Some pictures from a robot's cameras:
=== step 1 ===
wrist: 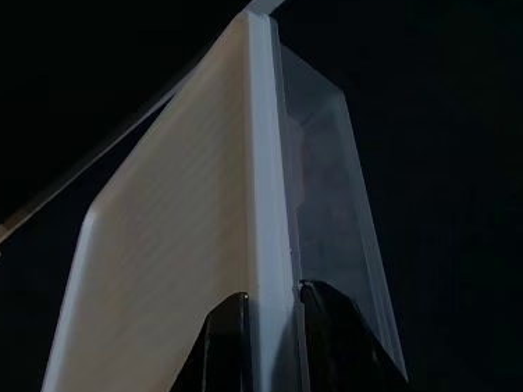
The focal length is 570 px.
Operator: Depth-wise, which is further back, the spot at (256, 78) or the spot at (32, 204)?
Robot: spot at (32, 204)
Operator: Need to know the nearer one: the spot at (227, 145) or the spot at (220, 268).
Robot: spot at (220, 268)
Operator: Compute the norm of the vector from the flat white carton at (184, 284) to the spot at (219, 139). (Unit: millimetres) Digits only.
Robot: 52
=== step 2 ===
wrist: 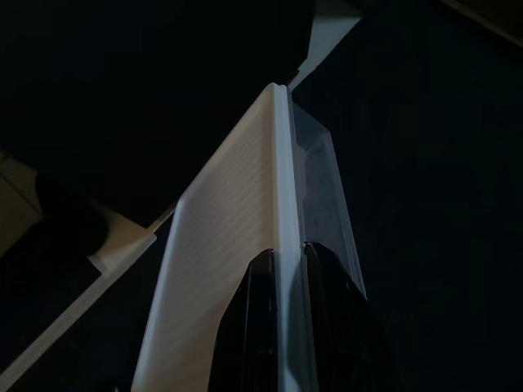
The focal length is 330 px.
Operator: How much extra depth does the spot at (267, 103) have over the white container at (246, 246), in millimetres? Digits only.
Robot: 41
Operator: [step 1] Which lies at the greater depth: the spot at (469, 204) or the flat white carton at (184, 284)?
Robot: spot at (469, 204)
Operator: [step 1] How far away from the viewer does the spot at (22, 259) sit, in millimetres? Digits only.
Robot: 709
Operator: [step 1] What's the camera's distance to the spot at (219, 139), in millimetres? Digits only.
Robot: 199
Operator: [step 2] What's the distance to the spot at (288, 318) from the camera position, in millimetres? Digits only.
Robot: 92
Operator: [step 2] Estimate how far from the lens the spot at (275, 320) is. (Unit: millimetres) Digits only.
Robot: 81
